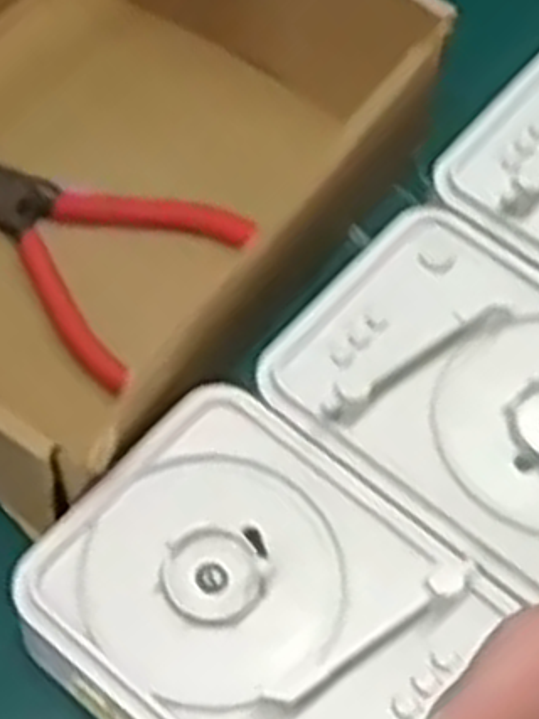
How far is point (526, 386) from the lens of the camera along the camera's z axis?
393 mm

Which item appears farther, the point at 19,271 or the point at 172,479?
the point at 19,271

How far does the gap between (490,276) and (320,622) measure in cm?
13.1

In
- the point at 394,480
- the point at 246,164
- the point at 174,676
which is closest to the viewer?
the point at 174,676

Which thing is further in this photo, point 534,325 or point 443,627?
point 534,325

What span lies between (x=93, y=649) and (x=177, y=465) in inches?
2.38

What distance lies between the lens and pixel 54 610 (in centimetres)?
34.5

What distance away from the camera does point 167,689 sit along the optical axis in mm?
337

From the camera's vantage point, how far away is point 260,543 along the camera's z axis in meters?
0.360

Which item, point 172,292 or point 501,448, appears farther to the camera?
point 172,292

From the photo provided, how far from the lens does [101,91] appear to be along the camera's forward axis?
495 mm

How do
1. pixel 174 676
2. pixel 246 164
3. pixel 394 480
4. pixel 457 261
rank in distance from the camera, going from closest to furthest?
pixel 174 676, pixel 394 480, pixel 457 261, pixel 246 164

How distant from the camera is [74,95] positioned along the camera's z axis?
1.621 ft

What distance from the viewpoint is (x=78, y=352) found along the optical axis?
0.429 m

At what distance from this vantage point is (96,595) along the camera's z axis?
0.349 metres

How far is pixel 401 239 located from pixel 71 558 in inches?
5.98

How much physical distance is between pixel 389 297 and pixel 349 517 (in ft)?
0.257

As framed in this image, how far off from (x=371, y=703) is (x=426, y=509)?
60mm

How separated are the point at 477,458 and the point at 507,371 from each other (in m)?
0.031

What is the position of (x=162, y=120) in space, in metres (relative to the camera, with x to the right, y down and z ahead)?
(-0.042, -0.092, 0.491)

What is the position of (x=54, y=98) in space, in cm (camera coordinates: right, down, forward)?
(-8.4, -10.1, 49.2)

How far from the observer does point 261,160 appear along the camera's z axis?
0.487m

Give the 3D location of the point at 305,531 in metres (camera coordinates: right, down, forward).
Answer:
(0.010, 0.050, 0.364)
